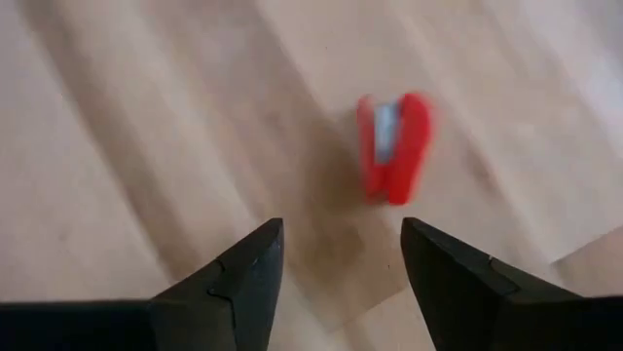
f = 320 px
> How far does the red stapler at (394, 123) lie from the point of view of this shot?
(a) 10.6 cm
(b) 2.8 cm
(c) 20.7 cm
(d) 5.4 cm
a
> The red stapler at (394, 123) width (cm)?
2.2 cm
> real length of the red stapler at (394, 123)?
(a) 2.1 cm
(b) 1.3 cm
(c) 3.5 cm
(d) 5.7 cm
c
